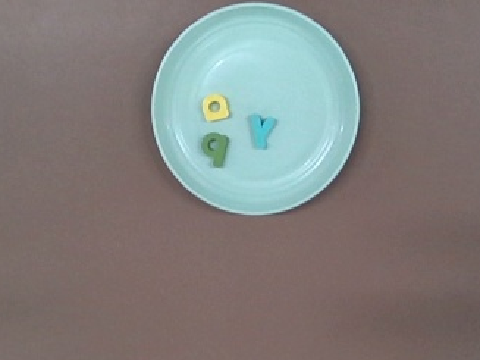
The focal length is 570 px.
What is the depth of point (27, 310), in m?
0.633
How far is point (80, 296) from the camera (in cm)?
62.5
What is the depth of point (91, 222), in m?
0.604
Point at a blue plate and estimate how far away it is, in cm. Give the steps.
Position in the image: (262, 55)
Opposite edges: (255, 3), (255, 213)
Span in pixels = 213 - 3 = 210 px
Actual span ≈ 19.9 cm
Depth = focal length * actual span / span in pixels = 570 * 19.9 / 210 = 54.0 cm
